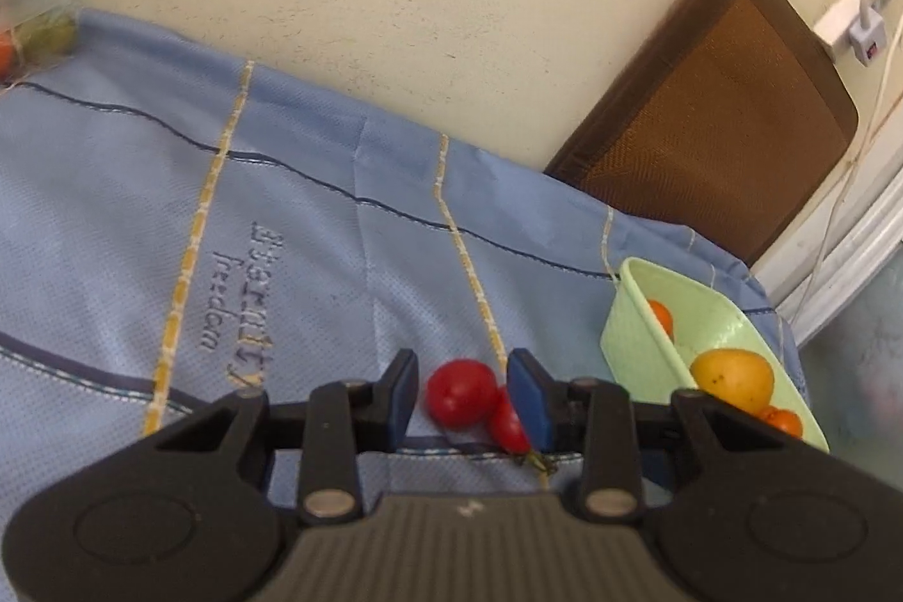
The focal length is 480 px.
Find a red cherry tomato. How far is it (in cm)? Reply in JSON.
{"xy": [463, 386], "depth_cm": 17.8}
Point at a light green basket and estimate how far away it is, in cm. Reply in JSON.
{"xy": [648, 365], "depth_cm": 24.6}
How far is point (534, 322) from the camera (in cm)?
26.8
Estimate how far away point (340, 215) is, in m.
0.255
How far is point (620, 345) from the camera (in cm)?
27.6
